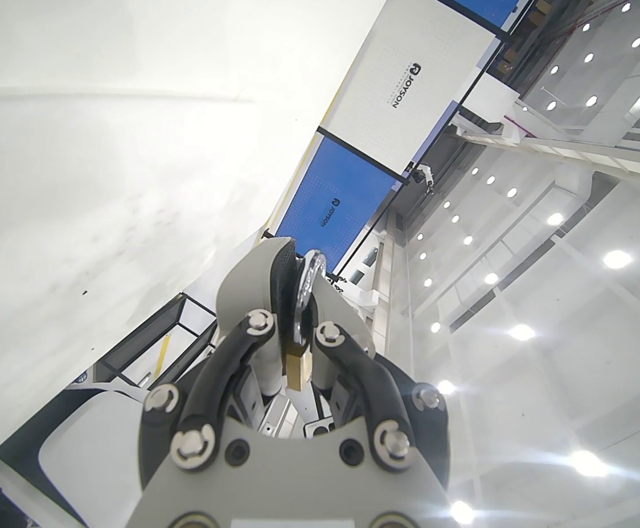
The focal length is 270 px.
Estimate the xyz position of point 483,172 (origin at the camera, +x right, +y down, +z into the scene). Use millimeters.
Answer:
(4064, -2261, 6883)

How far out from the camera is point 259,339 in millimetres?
88

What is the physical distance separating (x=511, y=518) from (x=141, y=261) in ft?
17.29

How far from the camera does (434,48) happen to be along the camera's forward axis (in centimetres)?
227.7

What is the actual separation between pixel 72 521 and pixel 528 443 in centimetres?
501.9

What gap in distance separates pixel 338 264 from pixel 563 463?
12.148 ft

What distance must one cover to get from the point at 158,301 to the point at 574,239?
18.748 feet

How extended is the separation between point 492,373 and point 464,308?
144.1 centimetres

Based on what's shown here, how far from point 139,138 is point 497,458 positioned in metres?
5.37

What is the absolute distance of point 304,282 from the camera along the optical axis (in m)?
0.12

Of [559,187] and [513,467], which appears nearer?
[513,467]

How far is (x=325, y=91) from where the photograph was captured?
0.46 metres

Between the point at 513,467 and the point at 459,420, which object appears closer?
the point at 513,467

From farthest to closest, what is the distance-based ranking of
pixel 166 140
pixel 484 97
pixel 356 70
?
pixel 484 97, pixel 356 70, pixel 166 140

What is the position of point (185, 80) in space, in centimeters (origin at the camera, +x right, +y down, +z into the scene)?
(-8.9, -12.2, 17.0)

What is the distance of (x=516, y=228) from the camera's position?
5.41 m

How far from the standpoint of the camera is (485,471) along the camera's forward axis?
152.93 inches

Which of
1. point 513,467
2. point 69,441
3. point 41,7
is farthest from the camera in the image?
point 513,467

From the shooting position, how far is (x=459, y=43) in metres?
2.21

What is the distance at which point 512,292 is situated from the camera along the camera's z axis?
15.819 feet

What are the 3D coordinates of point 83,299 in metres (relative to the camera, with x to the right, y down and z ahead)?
(-0.192, 0.029, 0.202)

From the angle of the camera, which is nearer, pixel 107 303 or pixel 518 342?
pixel 107 303

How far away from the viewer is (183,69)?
0.16 m
